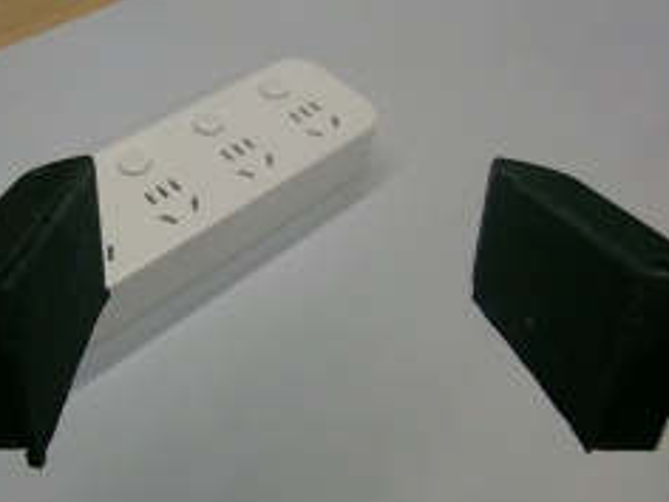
### What distance is there between the power strip at pixel [228, 177] and the spot at pixel [26, 406]? (Unit: cm)
distance from the power strip at pixel [228, 177] to the spot at pixel [26, 406] is roughly 20.6 centimetres

### The power strip at pixel [228, 177] vs the spot at pixel [26, 406]: is the first one nearer the camera? Return a boolean.
false

### In terms of depth, which comes first from the camera: the spot at pixel [616, 66] or the spot at pixel [191, 131]?
Of the spot at pixel [191, 131] and the spot at pixel [616, 66], the one nearer the lens is the spot at pixel [191, 131].

### depth from camera for the spot at pixel [185, 97]
(Unit: cm)
By my estimate, the spot at pixel [185, 97] is 34.8 centimetres from the camera.

### Which is at less depth: the spot at pixel [582, 483] or the spot at pixel [667, 404]?
For the spot at pixel [582, 483] versus the spot at pixel [667, 404], closer to the camera is the spot at pixel [667, 404].

### is the spot at pixel [369, 112] closer than 20 centimetres to the camera
Return a boolean.
false

